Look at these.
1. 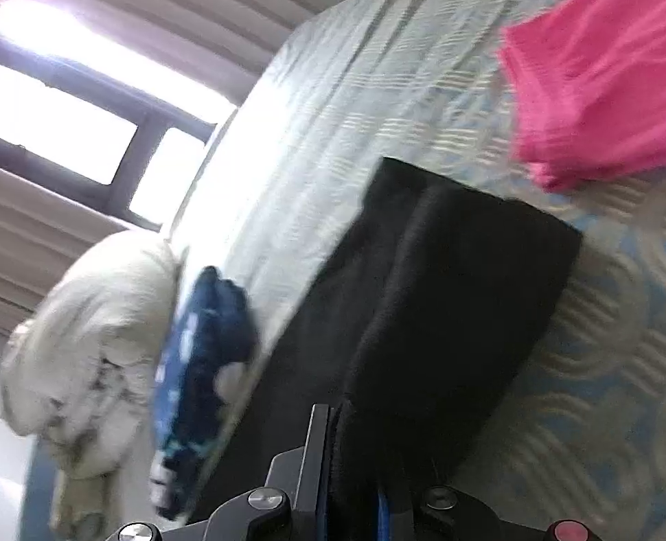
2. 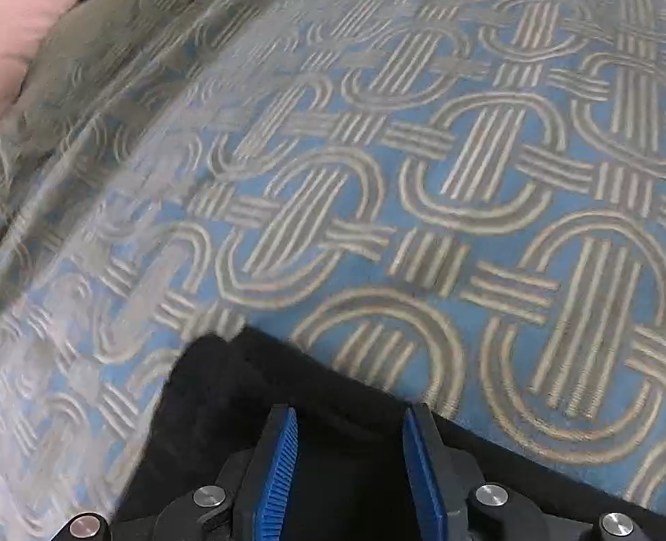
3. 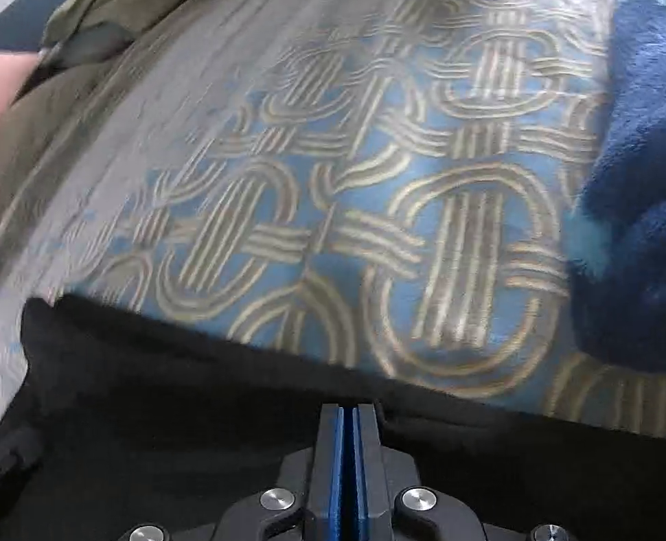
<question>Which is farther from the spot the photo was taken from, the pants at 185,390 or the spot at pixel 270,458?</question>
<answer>the pants at 185,390</answer>
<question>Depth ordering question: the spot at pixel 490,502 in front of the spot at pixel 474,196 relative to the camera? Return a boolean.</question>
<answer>true</answer>
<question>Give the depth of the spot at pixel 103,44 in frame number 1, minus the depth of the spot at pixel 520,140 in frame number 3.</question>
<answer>1.68 meters</answer>
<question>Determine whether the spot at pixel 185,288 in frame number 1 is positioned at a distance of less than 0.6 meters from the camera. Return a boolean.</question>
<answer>false</answer>
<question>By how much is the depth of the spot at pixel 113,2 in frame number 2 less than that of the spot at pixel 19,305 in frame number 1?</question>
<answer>1.70 meters</answer>
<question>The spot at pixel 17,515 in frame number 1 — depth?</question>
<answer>1.22 meters</answer>
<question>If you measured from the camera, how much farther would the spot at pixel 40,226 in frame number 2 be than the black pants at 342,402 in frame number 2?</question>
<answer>0.14 meters</answer>
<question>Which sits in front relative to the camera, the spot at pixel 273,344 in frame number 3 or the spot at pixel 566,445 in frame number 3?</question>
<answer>the spot at pixel 566,445 in frame number 3</answer>
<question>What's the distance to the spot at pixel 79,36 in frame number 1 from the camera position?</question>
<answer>1.73 meters</answer>
